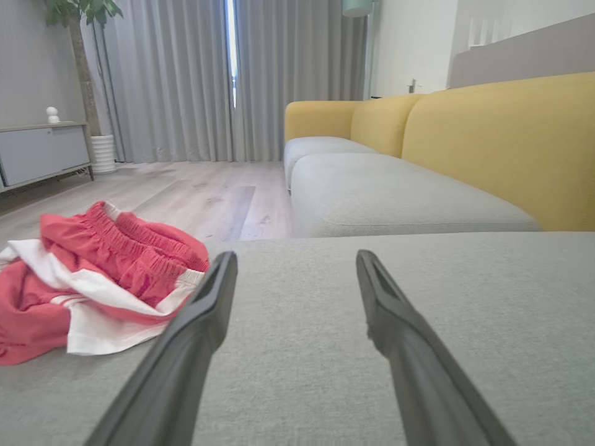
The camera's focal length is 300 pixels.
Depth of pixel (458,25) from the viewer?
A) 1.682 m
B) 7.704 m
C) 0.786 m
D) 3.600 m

A)

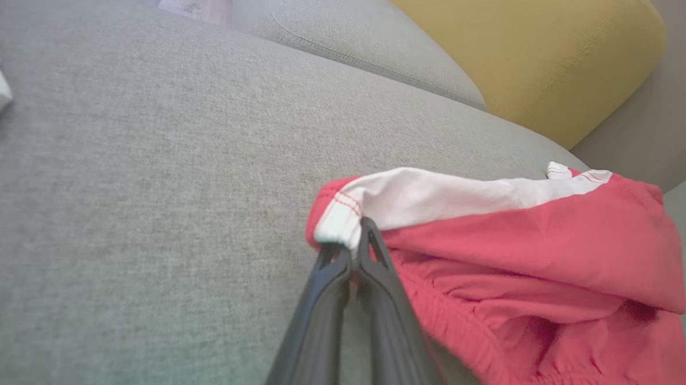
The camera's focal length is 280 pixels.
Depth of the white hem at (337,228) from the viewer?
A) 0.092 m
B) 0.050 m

A)

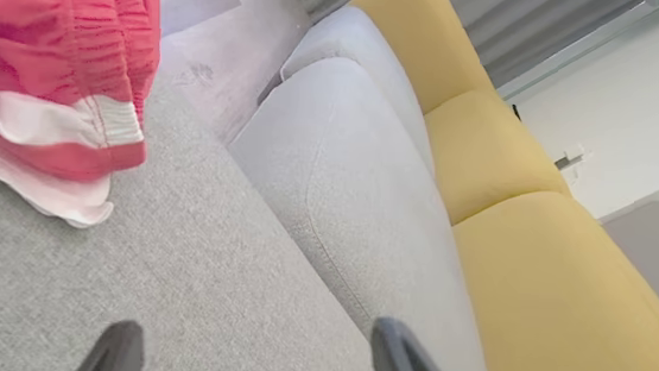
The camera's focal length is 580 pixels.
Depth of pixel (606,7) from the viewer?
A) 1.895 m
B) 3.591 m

B)

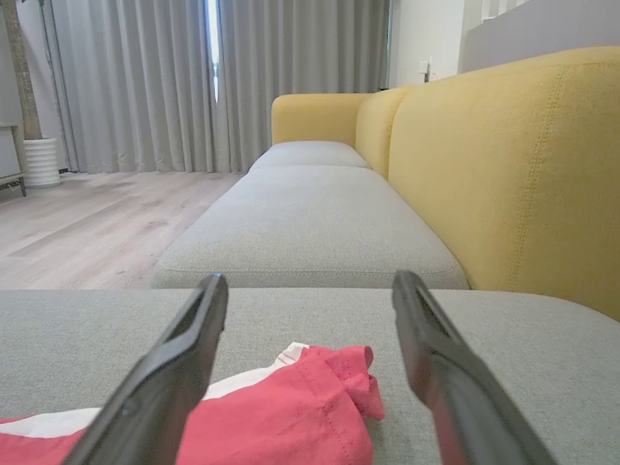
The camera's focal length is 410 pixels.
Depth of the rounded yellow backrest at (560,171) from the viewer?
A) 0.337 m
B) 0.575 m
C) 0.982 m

B)

